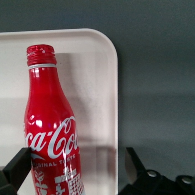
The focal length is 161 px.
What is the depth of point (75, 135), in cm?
15.2
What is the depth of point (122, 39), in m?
0.180
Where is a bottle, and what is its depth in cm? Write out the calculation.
Position in the image: (49, 128)
Edges: (24, 124), (74, 117)
Size in the image = √((74 − 24)² + (124 − 117)²) = 50 px
True size ≈ 4.6 cm
Depth = focal length × true size / size in the image = 161 × 4.6 / 50 = 14.8 cm
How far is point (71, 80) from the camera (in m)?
0.186
